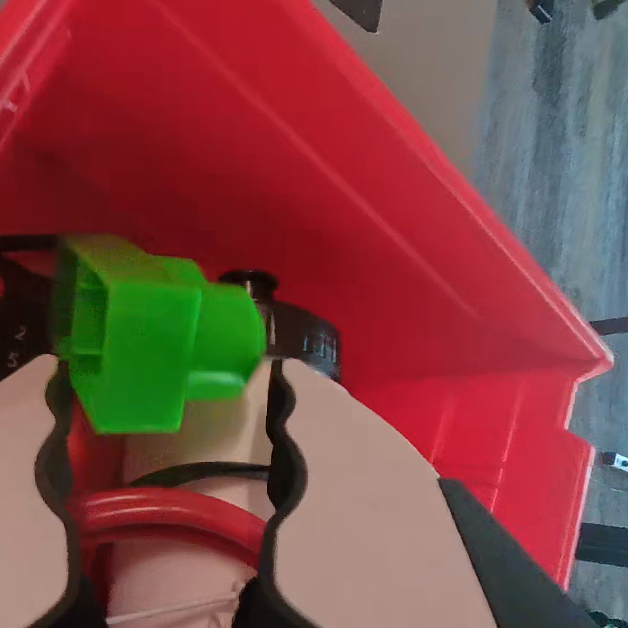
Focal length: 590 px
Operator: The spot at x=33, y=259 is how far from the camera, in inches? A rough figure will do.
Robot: The depth is 7 inches.
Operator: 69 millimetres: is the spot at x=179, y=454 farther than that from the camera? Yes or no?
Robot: Yes.
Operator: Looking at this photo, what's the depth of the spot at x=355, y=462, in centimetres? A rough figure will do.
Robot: 10 centimetres.
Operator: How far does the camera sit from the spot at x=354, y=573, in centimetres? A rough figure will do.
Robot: 8 centimetres, roughly.
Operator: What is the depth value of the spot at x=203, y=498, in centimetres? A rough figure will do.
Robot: Roughly 14 centimetres.
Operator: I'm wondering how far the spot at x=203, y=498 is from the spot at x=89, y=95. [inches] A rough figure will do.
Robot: Looks like 5 inches.
